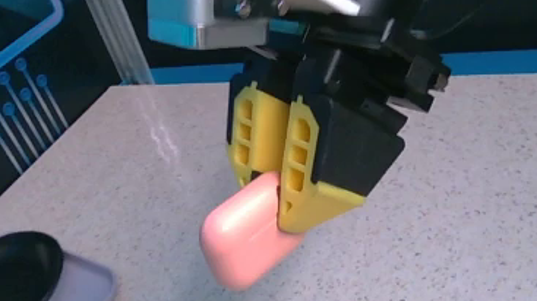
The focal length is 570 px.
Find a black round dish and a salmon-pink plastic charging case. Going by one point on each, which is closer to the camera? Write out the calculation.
Black round dish: at (6, 279), depth ≈ 60.1 cm
Salmon-pink plastic charging case: at (243, 243), depth ≈ 26.2 cm
Compare the depths: 26.2 < 60.1
Closer: salmon-pink plastic charging case
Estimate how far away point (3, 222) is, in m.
0.72
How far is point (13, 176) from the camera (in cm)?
79.6
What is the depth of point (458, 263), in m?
0.46
